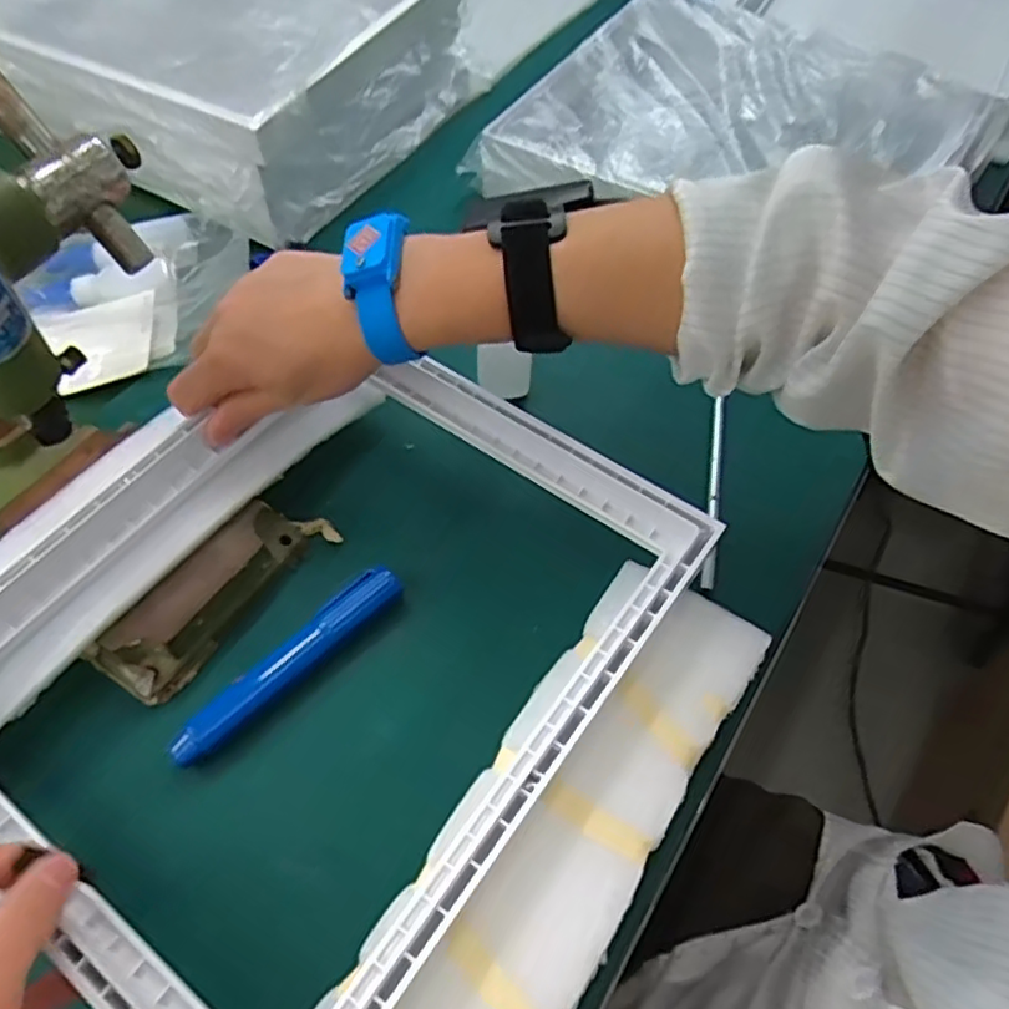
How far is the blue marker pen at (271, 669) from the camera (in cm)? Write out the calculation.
Edges: (172, 762), (395, 576)
True size parallel to the image plane ≈ 15.5 cm
Size in the image = √((395 - 172)² + (762 - 576)²) = 290 px
Focal length ≈ 750 px
Depth = focal length · true size / size in the image = 750 · 15.5 / 290 = 40.1 cm
